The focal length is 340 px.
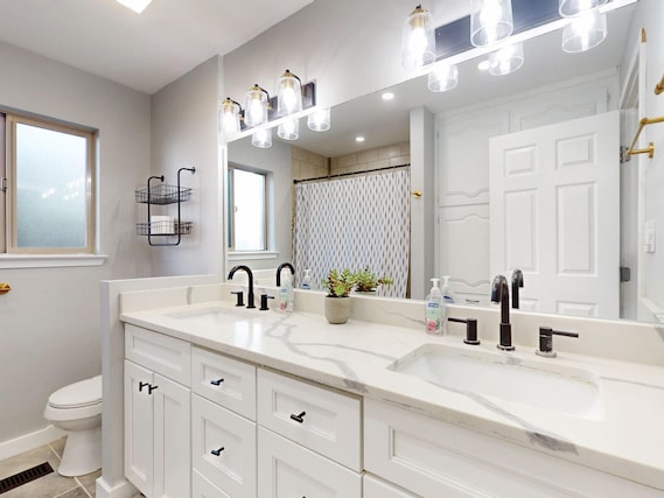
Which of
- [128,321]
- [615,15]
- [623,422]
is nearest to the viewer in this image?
[623,422]

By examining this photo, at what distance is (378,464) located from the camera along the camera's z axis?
780mm

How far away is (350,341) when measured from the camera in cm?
117

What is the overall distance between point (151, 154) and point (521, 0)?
8.46ft

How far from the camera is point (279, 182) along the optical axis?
6.29 ft

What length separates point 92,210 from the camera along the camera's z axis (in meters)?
2.51

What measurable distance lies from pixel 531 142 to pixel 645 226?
410 mm

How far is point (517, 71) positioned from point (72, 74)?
2.69 meters

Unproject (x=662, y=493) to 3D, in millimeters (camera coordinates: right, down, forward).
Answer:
(486, 360, 478)

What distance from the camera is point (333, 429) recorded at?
2.86 ft

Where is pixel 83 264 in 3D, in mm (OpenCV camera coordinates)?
(-1671, 102, 2384)

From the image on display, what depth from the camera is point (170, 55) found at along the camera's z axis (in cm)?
222

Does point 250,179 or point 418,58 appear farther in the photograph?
point 250,179

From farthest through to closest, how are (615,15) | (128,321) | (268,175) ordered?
(268,175) → (128,321) → (615,15)

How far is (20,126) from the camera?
2221 mm

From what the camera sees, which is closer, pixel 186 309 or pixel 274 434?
pixel 274 434

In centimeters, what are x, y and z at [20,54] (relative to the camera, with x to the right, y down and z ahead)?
(-186, -117, 214)

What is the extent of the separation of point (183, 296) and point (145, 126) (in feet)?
5.08

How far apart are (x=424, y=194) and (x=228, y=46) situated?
1.65 m

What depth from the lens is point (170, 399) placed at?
1415mm

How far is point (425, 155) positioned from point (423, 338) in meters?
0.71

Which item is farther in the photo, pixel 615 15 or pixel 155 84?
pixel 155 84

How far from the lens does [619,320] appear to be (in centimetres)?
94
